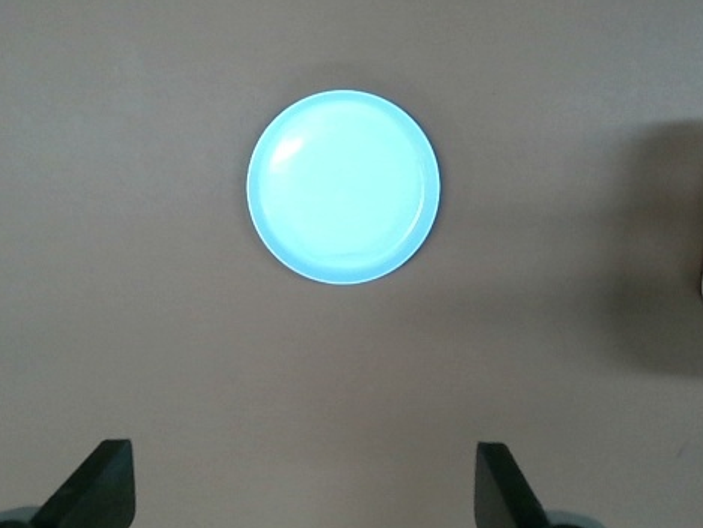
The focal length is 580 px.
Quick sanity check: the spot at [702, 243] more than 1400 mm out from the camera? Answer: No.
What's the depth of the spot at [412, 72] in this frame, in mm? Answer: The camera is 560 mm from the spot at [412, 72].
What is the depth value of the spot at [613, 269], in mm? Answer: That's 588 mm.
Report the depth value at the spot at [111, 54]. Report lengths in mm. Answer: Estimated at 558 mm.
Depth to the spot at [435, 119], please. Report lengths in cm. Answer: Estimated at 56.6 cm.
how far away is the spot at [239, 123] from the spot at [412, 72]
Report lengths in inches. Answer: Looks like 7.0 in.
